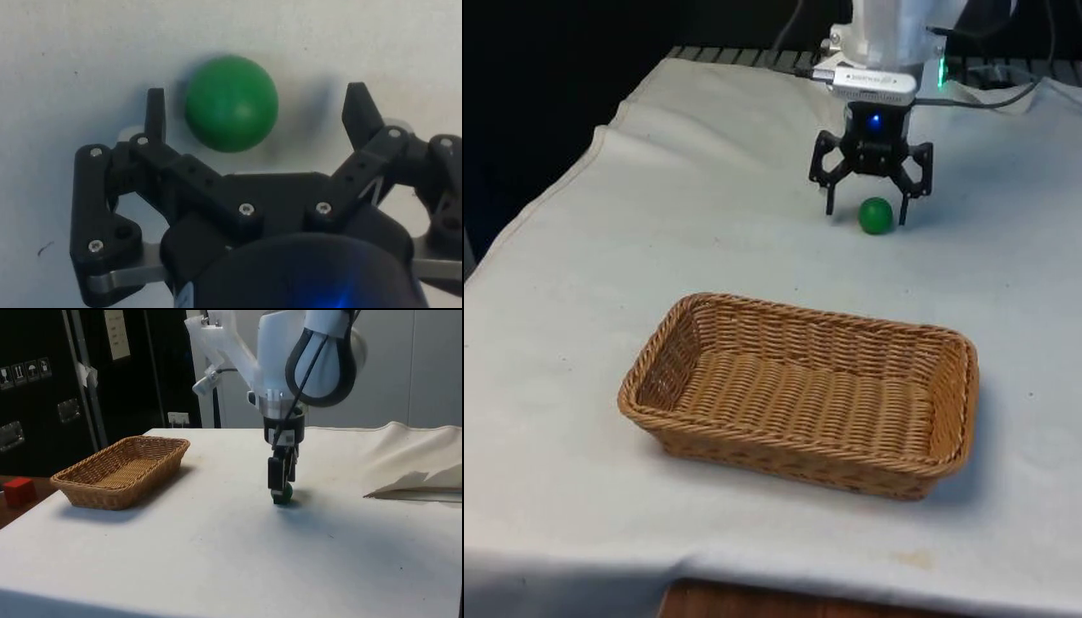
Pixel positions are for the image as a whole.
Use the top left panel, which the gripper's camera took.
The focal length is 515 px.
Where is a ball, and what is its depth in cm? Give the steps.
Position in the image: (232, 103)
Edge pixels: (231, 55), (231, 152)
Size in the image = 152 - 55 = 97 px
Real size ≈ 4.3 cm
Depth = focal length × real size / size in the image = 515 × 4.3 / 97 = 22.8 cm
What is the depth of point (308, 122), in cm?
27.4
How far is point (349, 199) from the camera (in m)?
0.14
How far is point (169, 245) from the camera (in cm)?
13.9
